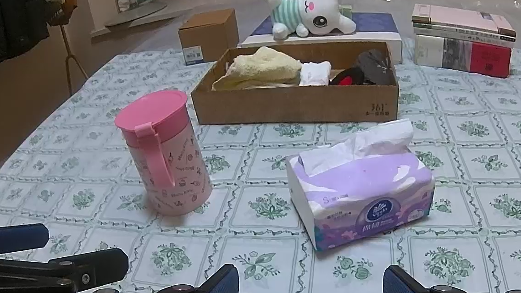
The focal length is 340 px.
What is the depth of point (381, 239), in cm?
35.6
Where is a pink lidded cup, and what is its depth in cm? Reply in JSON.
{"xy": [163, 155], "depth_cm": 34.6}
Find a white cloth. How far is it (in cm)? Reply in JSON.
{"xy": [315, 73], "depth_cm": 58.2}
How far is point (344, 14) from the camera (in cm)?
72.7
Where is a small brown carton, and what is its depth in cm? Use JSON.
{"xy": [208, 35], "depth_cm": 75.2}
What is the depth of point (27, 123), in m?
1.255
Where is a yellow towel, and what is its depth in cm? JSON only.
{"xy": [265, 68], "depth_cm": 54.5}
